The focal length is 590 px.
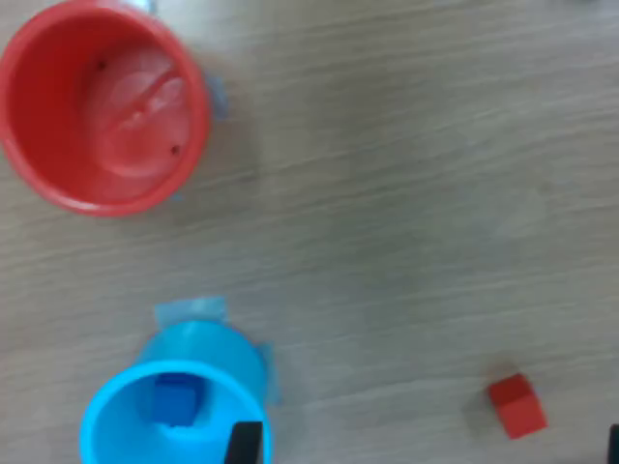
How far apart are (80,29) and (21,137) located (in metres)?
0.057

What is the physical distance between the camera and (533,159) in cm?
34.9

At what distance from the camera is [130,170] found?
34.1 centimetres

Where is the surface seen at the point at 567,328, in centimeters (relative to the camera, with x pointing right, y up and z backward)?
(16.3, -6.0, -37.7)

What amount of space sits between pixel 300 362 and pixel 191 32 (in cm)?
21.0

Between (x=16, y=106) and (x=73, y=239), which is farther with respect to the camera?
(x=73, y=239)

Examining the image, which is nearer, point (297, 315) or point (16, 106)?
point (16, 106)

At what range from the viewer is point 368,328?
0.376 meters

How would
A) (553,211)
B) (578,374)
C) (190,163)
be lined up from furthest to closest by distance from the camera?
(578,374) > (553,211) > (190,163)

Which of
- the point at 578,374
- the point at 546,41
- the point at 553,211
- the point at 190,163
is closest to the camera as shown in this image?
the point at 190,163

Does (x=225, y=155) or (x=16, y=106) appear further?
(x=225, y=155)

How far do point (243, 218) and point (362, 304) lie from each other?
3.63 inches

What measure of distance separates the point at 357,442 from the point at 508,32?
27.1 centimetres

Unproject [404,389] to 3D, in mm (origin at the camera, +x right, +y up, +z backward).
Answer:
(63, -101, -387)

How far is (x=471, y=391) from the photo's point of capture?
0.388 m

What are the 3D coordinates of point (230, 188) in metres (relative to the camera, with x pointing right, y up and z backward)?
(-0.046, 0.027, -0.352)

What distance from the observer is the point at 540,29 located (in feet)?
1.084

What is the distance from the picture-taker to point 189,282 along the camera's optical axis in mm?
367

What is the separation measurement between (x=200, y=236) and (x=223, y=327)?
0.192 feet

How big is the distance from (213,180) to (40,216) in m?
0.106

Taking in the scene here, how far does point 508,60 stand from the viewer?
334 millimetres

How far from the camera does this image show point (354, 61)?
0.334 metres

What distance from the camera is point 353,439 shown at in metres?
0.396
